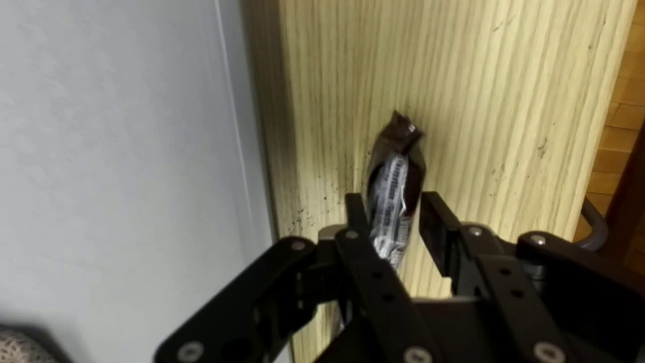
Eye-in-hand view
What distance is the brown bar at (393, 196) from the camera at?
0.156 m, roughly.

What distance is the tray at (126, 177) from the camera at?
0.179 m, roughly.

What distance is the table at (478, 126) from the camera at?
0.178 m, roughly.

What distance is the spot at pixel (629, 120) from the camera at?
0.907 m, roughly.

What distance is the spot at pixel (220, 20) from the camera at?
0.142 m, roughly.

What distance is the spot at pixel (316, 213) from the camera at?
0.192 m, roughly.

